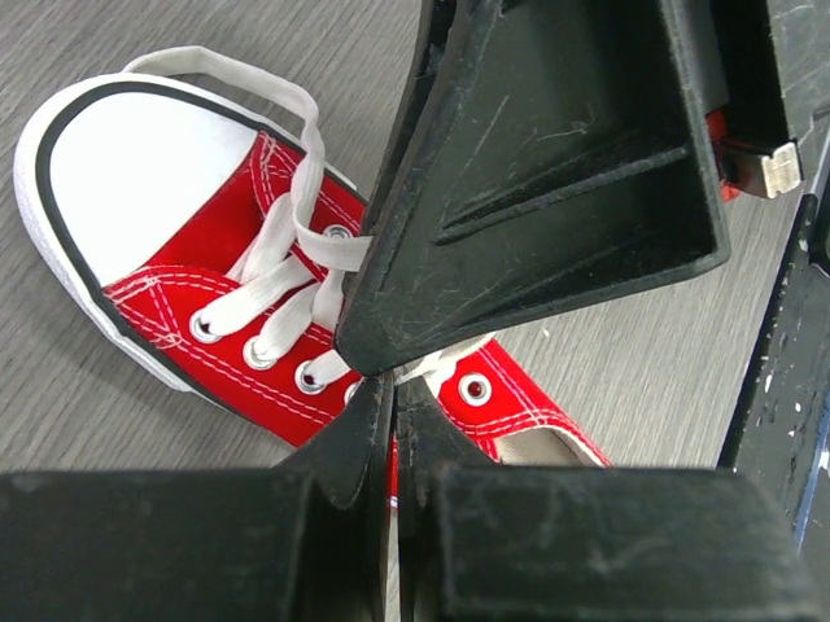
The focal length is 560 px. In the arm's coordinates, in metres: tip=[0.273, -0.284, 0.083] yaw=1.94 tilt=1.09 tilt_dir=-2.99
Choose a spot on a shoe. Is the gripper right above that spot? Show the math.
Shoe: pixel (189, 210)
Where the gripper would land: (323, 390)
Error right in the image ≈ -0.052 m
Error up in the image ≈ 0.048 m
Image right, in the arm's axes = (cos(yaw), sin(yaw)) = (cos(1.94), sin(1.94)) = (-0.361, 0.933)
Image up, in the arm's axes = (-sin(yaw), cos(yaw)) = (-0.933, -0.361)
Move = error right × image right + error up × image up = -0.052 × (-0.361, 0.933) + 0.048 × (-0.933, -0.361) = (-0.026, -0.066) m
Target = tip + move = (0.273, -0.284) + (-0.026, -0.066) = (0.247, -0.350) m
Distance to move = √((-0.026)² + (-0.066)²) = 0.071 m
Lined up (within 0.02 m)? 0.071 ≥ 0.02, so no
